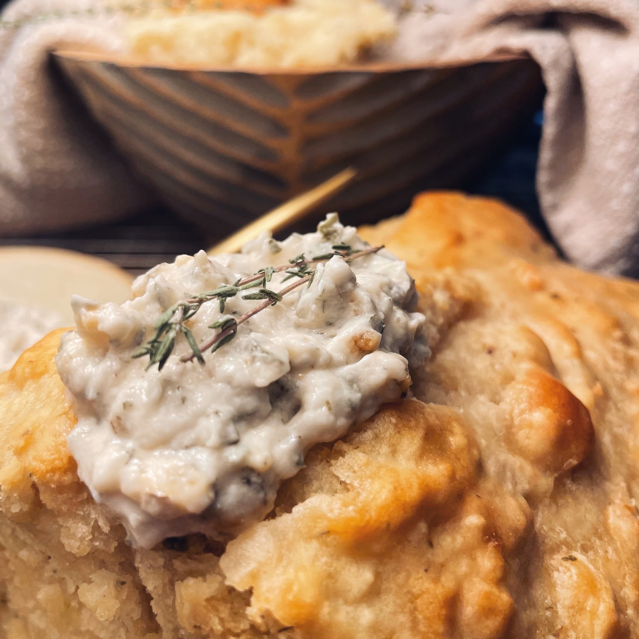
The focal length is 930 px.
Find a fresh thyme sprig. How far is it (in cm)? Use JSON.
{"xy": [229, 292], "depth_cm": 13.8}
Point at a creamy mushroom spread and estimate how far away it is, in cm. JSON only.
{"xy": [237, 388], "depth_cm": 13.2}
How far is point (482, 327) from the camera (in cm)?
16.8
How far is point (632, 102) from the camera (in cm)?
20.4
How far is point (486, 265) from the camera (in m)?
0.193
